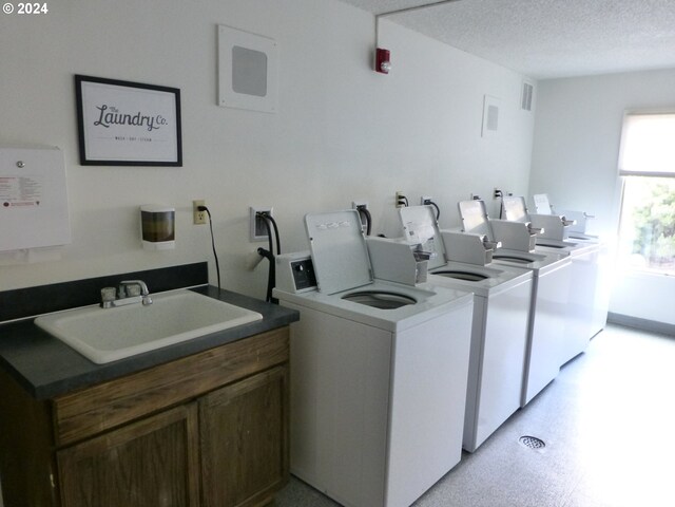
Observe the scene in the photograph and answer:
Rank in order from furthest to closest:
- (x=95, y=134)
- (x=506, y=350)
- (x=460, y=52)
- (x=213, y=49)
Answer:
(x=460, y=52) → (x=506, y=350) → (x=213, y=49) → (x=95, y=134)

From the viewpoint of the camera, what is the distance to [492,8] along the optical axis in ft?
9.18

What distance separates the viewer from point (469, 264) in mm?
3043

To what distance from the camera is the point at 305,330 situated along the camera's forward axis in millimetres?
2203

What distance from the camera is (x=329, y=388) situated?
2145mm

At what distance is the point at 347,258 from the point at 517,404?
1.52 m

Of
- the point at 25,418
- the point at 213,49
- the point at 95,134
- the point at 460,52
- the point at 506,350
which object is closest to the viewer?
the point at 25,418

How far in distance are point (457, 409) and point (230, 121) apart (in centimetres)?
178

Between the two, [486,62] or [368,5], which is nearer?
[368,5]

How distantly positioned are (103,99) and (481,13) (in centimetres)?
222

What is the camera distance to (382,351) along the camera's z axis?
75.2 inches

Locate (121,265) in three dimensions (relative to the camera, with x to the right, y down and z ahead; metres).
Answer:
(-0.90, 0.05, 2.01)

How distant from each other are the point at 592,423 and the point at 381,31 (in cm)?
278

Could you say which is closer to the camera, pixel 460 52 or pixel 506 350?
pixel 506 350

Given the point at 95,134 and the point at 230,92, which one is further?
the point at 230,92

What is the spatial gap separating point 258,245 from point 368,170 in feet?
3.26

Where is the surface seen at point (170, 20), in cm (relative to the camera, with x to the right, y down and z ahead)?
(-70, -97, 201)

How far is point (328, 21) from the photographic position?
106 inches

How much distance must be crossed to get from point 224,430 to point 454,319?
111cm

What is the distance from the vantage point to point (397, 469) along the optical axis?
2029mm

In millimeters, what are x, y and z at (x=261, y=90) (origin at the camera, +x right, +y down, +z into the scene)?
(-382, -813, 2391)

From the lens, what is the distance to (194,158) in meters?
2.18

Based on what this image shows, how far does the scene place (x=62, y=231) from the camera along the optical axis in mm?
1766
